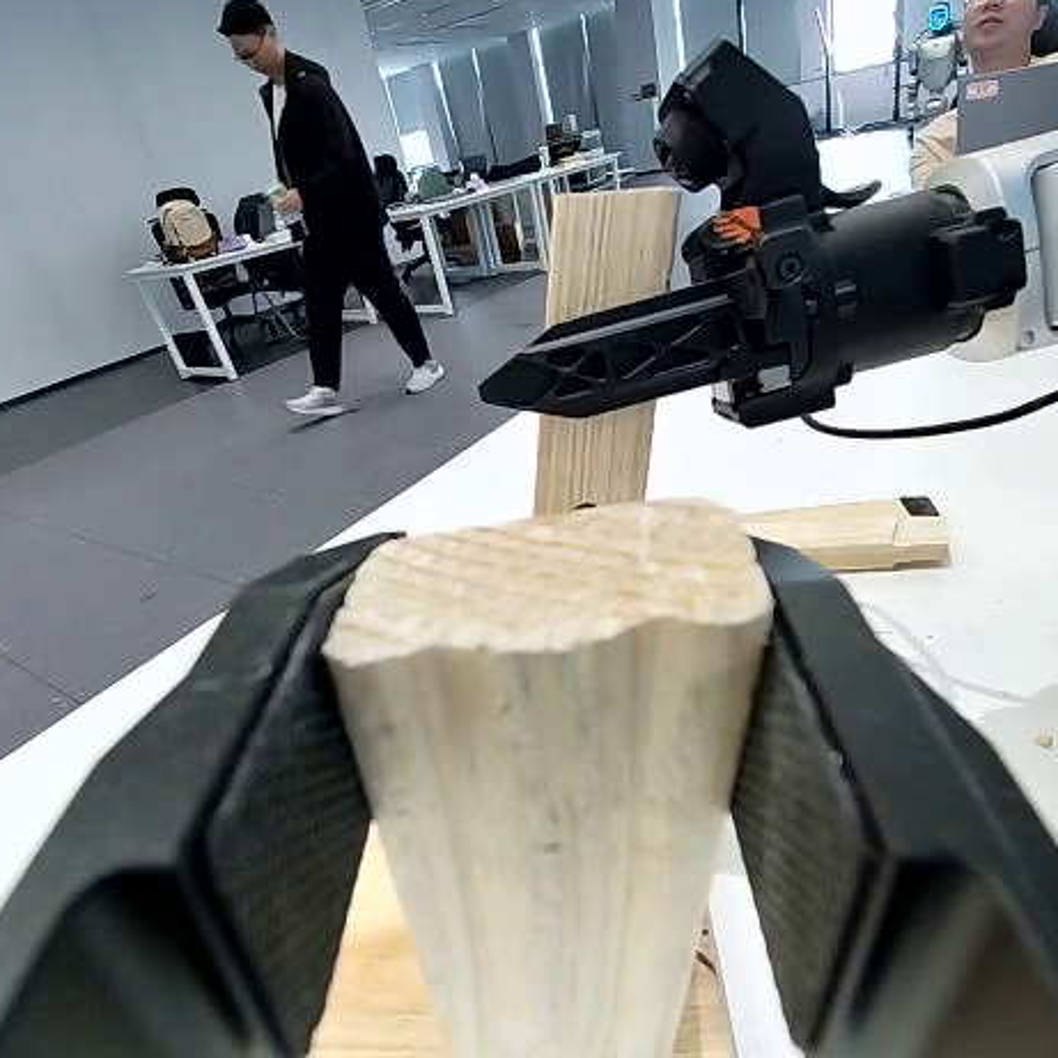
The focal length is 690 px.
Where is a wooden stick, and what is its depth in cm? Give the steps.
Location: (545, 678)
Edge pixels: (363, 780), (733, 780)
Size in the image = 733 - 363 = 370 px
Real size: about 4.0 cm
Depth = focal length * real size / size in the image = 690 * 4.0 / 370 = 7.5 cm
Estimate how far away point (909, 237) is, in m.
0.206
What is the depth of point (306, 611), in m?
0.071
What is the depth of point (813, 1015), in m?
0.062
